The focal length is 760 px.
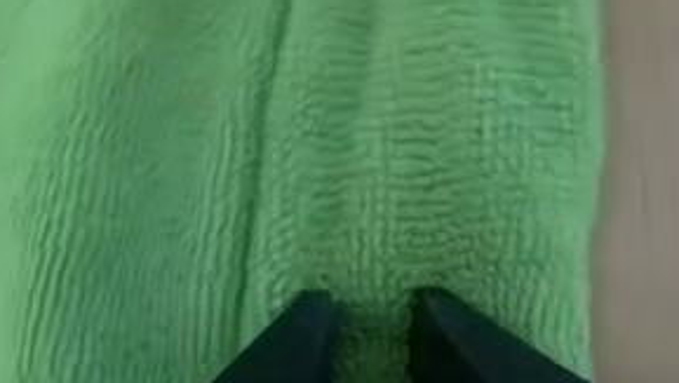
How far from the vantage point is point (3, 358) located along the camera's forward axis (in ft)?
0.386

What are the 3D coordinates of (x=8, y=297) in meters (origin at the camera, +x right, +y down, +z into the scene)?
(-0.053, 0.017, 0.119)

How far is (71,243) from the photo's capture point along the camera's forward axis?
0.118 meters

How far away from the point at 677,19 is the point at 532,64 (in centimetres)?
2.2

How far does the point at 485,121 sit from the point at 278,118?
1.25 inches

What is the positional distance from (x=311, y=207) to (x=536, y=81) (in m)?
0.038

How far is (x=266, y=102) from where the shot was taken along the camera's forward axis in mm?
122

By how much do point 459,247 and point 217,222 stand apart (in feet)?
0.123

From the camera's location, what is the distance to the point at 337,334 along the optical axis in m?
0.102

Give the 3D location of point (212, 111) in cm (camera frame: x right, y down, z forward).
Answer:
(-2.1, -1.3, 12.3)

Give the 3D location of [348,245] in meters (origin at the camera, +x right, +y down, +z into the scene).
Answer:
(0.001, 0.008, 0.113)

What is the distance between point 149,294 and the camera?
11.8 centimetres

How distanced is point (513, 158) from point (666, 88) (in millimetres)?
25

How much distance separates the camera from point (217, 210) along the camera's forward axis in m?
0.119

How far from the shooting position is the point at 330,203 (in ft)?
0.378

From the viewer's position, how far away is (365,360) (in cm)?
10.9

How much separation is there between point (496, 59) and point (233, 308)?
0.054 m

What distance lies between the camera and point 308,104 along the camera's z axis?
0.392 ft
